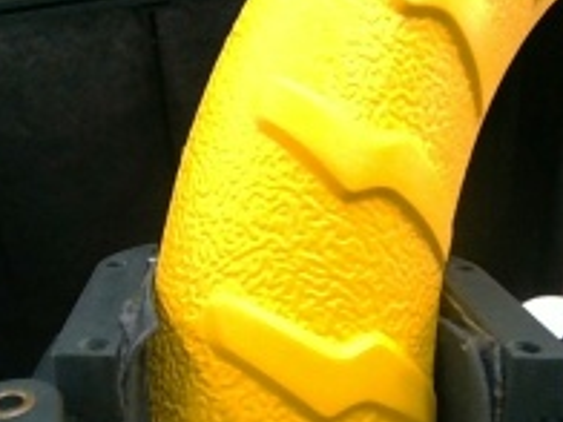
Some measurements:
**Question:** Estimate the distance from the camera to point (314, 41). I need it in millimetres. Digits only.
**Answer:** 77

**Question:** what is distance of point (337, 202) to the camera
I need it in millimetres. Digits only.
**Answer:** 75

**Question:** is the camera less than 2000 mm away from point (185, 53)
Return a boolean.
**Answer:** True

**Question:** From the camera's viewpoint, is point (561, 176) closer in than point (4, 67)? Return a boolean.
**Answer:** False

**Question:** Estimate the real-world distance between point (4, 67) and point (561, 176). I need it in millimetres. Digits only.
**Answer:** 1216

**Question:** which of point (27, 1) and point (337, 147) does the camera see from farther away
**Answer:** point (27, 1)

